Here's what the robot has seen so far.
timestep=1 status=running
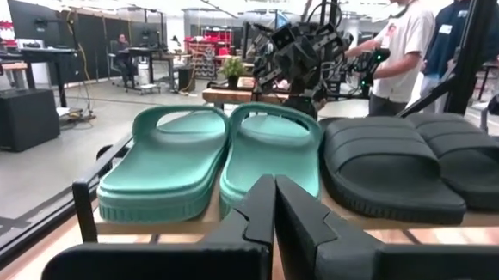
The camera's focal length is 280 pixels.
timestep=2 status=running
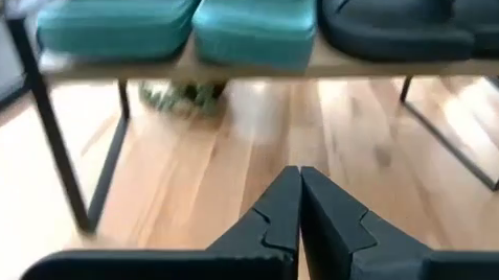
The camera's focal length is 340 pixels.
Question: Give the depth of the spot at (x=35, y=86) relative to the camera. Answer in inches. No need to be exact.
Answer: roughly 9 in

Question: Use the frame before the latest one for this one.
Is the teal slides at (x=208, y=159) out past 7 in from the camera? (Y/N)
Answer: Y

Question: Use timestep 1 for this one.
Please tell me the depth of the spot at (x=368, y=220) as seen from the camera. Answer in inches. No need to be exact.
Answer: roughly 9 in

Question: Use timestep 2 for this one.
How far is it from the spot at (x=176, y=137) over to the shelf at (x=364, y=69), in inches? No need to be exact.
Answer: roughly 10 in

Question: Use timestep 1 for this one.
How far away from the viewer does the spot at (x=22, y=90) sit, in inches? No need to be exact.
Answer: roughly 119 in

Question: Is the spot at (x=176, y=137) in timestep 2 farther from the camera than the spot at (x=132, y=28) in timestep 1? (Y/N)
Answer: N

